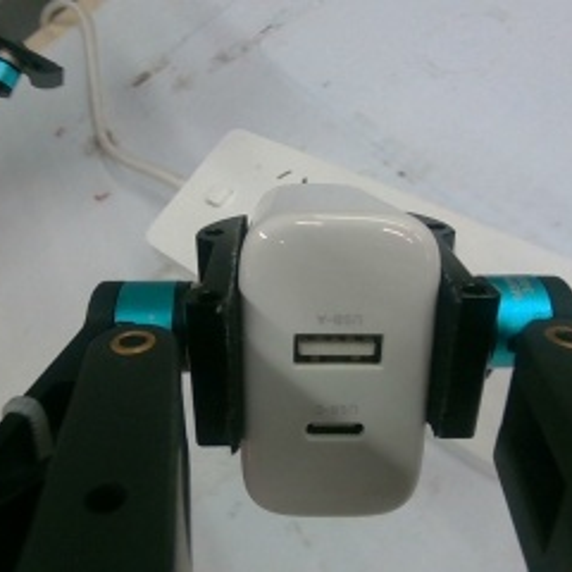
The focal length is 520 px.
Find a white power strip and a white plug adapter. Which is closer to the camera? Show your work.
White power strip: pixel (249, 165), depth: about 28.6 cm
White plug adapter: pixel (339, 256), depth: about 8.5 cm
Comparison: 8.5 < 28.6
Closer to the camera: white plug adapter
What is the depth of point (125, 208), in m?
0.35
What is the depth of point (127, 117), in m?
0.40
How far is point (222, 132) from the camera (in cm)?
35.0
